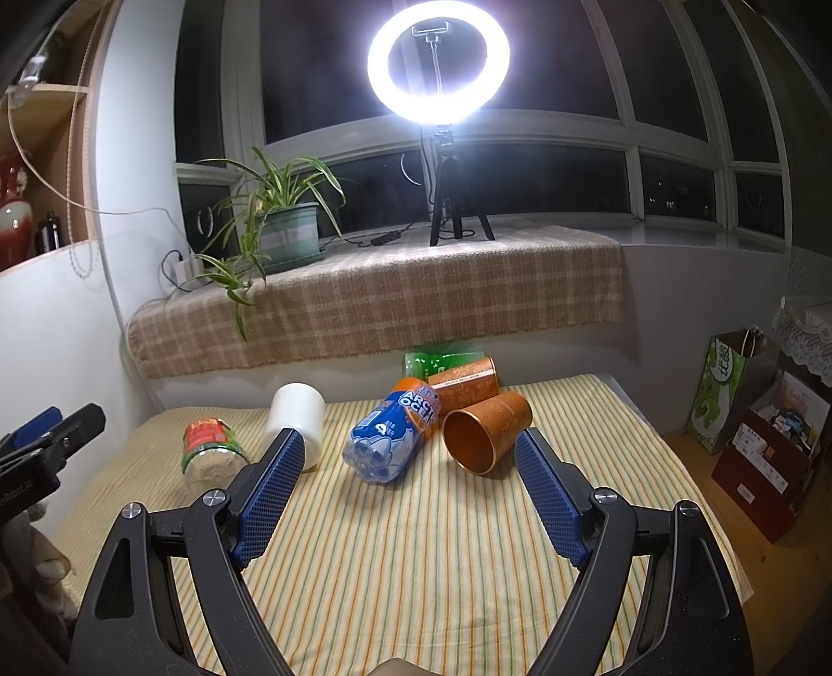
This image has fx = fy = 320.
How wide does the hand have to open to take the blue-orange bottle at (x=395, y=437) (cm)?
6.1
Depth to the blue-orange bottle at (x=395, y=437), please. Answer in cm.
30.4
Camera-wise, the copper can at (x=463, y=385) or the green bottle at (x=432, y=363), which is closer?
copper can
